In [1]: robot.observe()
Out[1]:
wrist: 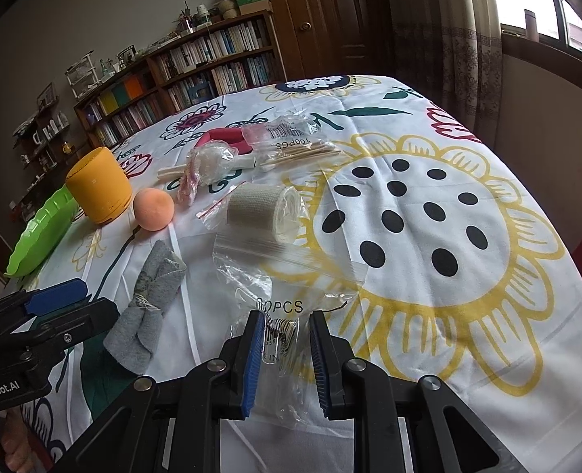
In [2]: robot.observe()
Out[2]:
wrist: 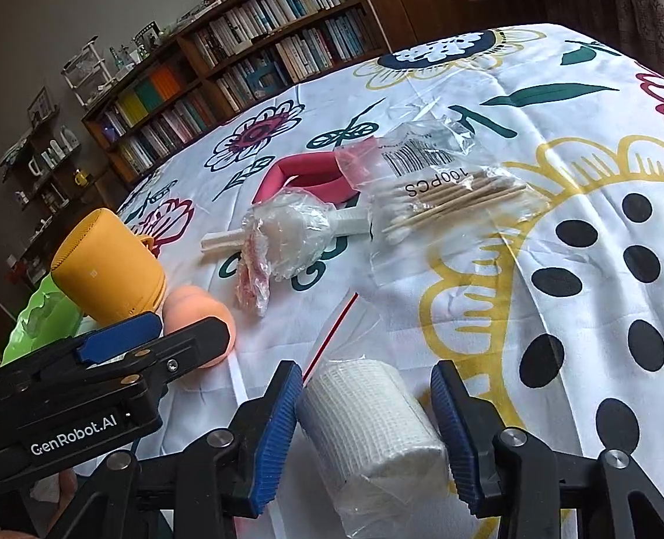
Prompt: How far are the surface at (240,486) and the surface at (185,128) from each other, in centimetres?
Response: 193.2 centimeters

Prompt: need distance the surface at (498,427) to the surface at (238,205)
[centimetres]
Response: 26.0 centimeters

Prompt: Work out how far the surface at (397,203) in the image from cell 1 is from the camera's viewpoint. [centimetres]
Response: 17.1 centimeters

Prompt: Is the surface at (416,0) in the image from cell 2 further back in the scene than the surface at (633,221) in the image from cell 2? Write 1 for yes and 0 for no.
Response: 1

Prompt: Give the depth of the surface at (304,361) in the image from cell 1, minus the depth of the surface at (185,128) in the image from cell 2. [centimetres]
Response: -155.2 centimeters

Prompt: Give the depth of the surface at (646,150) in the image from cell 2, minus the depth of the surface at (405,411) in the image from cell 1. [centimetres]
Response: 7.7 centimeters

